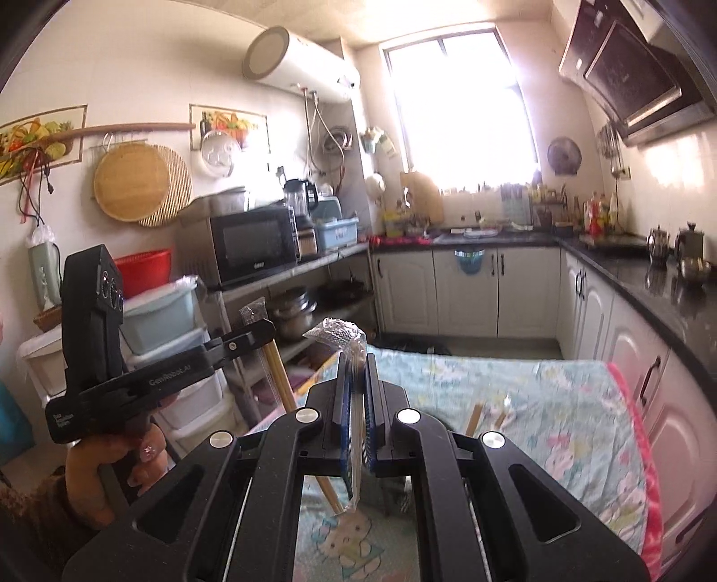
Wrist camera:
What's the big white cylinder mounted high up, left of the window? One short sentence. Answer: It's a water heater.
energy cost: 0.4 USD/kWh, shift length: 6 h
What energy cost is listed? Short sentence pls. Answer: The energy cost is 0.4 USD per kWh.
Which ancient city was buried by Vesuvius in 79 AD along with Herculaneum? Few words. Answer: Pompeii, in Roman Italy
The microwave at (256, 244) or the spot at pixel (500, 243): which one is nearer the camera? Tell me briefly. Answer: The microwave at (256, 244) sits closer.
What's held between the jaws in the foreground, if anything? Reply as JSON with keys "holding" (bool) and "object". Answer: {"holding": true, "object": "clear crinkled plastic wrapping"}
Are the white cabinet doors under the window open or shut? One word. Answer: Shut
How far is the spot at pixel (221, 119) to the microwave at (256, 244), in meters? Round it. Tell me briefly. Answer: Best guess: 0.9 m.
What distance separates the spot at pixel (309, 286) from the spot at pixel (428, 291), in meters? Round it. Tell me briefly. Answer: Looks like 0.8 m.
